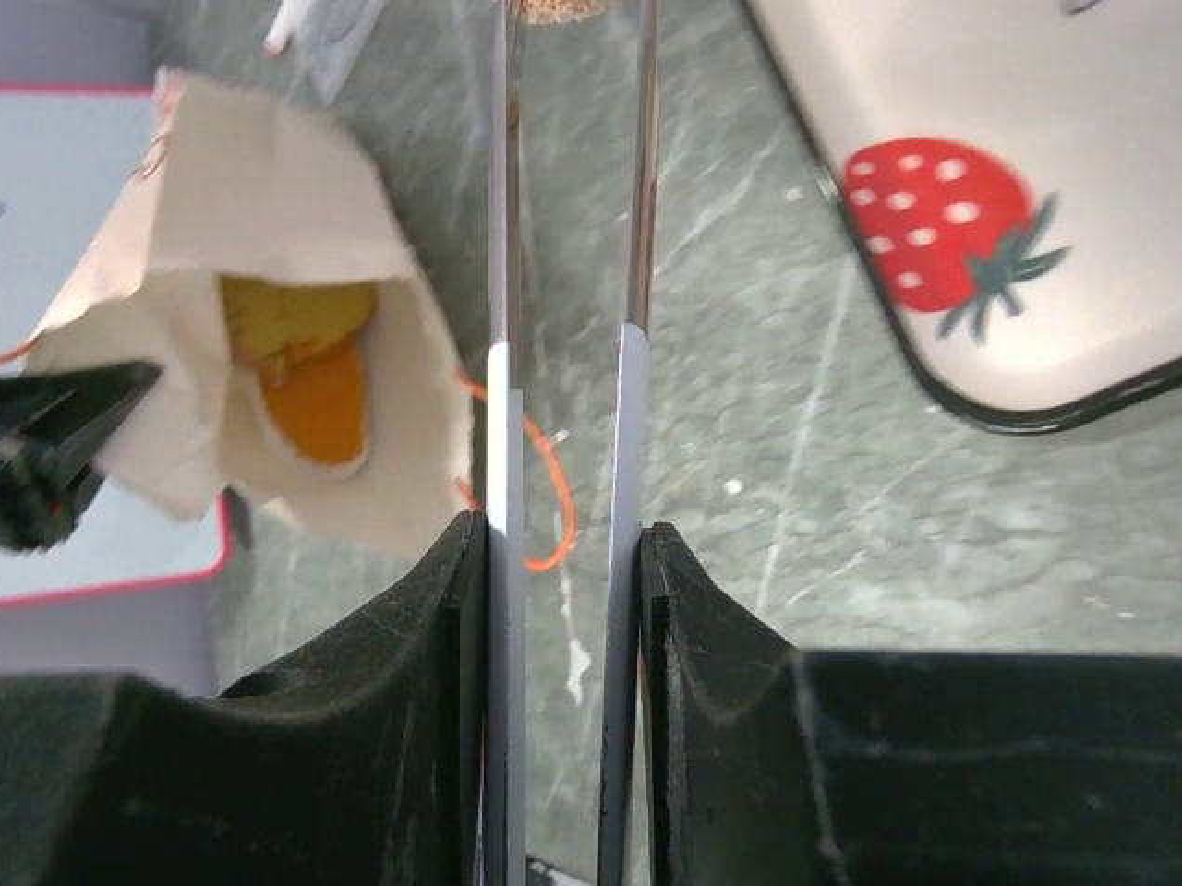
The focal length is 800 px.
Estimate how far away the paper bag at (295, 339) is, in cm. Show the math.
Physical span ≈ 21.2 cm
Opposite edges: (92, 242), (469, 422)
Span in the image = √((469 - 92)² + (422 - 242)²) = 418 px
Distance from the camera = focal length × physical span / span in the image = 800 × 21.2 / 418 = 40.6 cm
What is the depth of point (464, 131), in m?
0.475
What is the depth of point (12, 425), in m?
0.346
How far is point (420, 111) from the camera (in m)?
0.502
